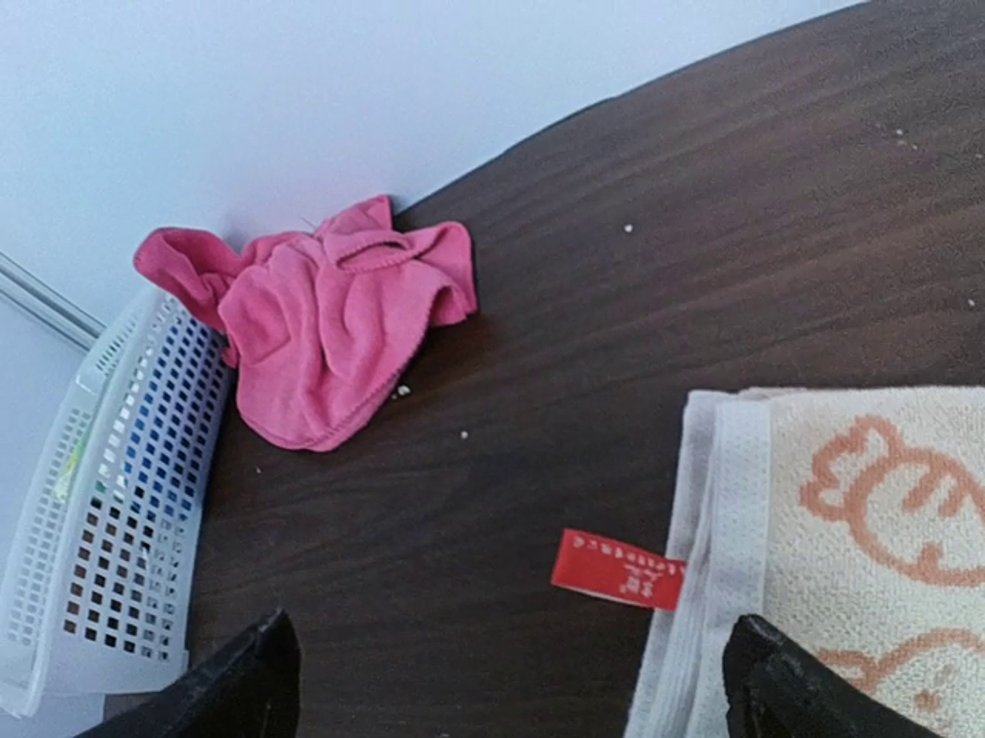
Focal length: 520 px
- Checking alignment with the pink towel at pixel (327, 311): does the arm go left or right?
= left
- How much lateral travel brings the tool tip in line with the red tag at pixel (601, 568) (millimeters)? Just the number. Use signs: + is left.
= -23
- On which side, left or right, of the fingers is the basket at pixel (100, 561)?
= left
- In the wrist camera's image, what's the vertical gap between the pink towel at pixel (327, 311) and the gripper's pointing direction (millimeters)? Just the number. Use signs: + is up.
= +6
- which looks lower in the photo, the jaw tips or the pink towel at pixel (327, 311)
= the jaw tips
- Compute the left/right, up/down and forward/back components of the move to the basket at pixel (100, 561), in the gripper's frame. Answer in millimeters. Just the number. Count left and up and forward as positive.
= (+229, -94, +92)
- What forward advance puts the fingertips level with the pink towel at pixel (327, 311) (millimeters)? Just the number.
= 221
